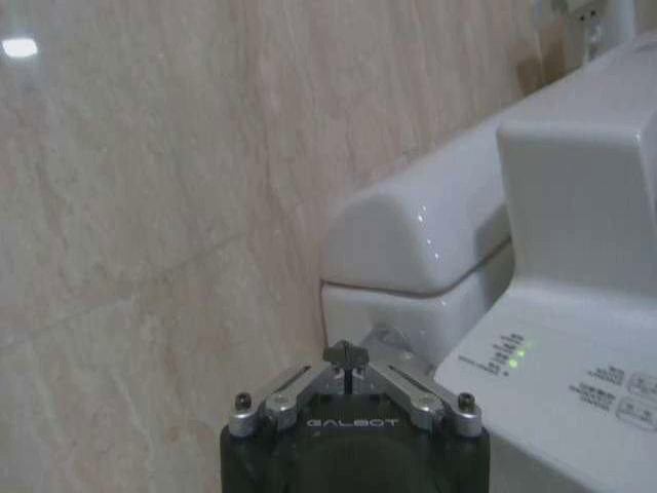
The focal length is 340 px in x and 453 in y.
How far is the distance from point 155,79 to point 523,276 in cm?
31.8

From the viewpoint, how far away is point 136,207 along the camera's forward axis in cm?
28.5

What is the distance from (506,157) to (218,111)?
258 mm

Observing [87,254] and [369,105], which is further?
[369,105]

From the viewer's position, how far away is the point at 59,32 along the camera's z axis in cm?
25.4

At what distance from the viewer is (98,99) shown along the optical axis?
269 mm

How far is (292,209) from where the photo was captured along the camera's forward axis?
36.5 centimetres

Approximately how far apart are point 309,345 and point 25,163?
0.893 ft

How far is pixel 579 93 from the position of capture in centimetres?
21.0

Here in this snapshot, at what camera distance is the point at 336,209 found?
0.40 metres

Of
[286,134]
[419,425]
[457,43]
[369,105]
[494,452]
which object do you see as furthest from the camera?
[457,43]

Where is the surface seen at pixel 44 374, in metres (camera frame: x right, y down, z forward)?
(-0.214, 0.066, 0.248)

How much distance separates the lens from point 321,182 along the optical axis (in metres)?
0.39

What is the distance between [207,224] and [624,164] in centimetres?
30.4

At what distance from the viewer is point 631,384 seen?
0.464 feet

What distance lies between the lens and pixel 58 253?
0.834 feet

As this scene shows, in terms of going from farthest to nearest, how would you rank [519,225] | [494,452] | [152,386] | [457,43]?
[457,43] > [152,386] > [519,225] > [494,452]

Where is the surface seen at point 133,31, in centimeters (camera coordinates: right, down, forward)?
(-16.8, -14.4, 28.1)

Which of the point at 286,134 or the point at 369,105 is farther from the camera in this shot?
the point at 369,105

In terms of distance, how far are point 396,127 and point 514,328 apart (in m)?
0.32

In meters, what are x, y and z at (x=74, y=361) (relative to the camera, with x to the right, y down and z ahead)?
(-0.201, 0.061, 0.259)

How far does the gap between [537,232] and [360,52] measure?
0.31m
